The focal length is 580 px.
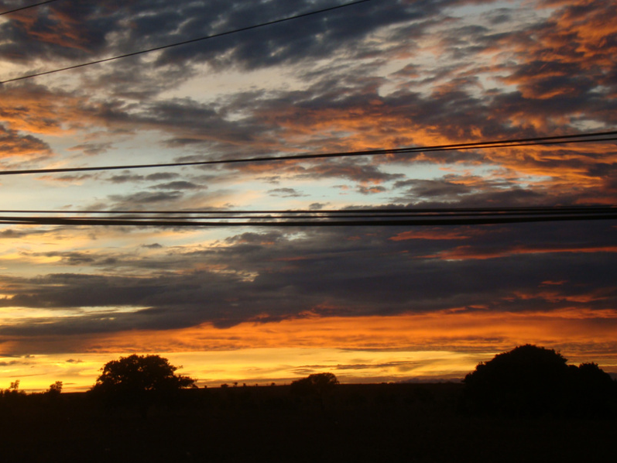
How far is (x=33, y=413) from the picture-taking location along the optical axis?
6016 cm

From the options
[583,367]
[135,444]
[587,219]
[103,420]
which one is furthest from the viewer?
[103,420]

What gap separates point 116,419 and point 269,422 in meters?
16.8

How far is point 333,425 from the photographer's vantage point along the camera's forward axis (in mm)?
43413

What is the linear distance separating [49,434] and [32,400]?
123 feet

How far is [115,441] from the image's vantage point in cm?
3987

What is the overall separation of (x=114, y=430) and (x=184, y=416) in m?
9.21

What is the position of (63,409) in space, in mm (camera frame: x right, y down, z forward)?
(-28058, 20382, 65767)

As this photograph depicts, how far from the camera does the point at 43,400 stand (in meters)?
75.4

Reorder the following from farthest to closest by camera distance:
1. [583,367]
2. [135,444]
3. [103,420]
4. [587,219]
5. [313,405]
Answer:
[313,405]
[103,420]
[583,367]
[135,444]
[587,219]

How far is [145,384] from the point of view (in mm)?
58152

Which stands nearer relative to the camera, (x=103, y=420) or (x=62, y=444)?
(x=62, y=444)

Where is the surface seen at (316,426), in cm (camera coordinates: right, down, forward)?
(58, 1478, 4408)

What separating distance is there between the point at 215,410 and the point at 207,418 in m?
11.6

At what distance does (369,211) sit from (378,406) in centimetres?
5625

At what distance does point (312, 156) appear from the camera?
11.8m

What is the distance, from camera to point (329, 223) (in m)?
10.0

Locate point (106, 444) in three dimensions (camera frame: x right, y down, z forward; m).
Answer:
(-13.62, 14.31, 38.83)

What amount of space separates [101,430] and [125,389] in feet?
36.7

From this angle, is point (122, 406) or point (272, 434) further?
point (122, 406)

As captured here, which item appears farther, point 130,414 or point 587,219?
point 130,414

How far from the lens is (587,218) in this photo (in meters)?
9.02

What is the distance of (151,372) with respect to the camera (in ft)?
192
